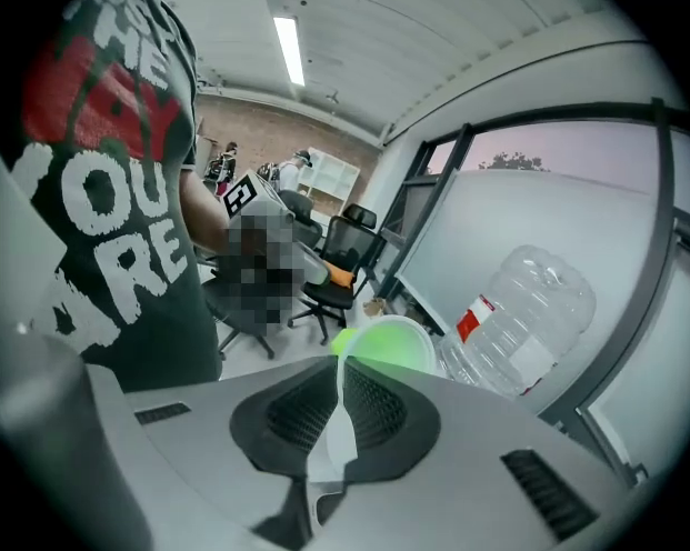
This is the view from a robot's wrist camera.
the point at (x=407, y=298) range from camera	69.5 in
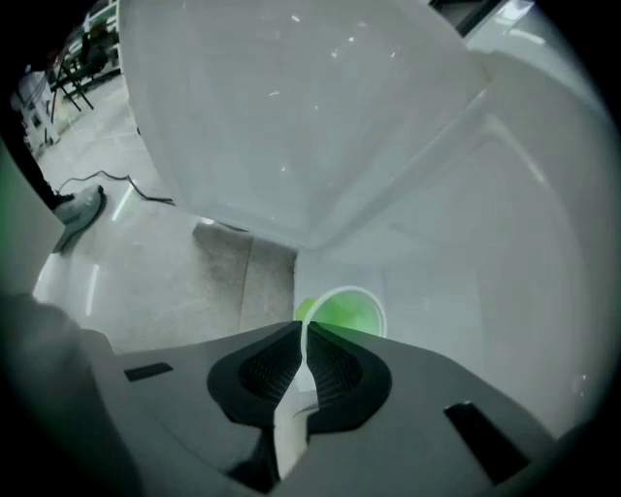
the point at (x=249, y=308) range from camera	11.5 in
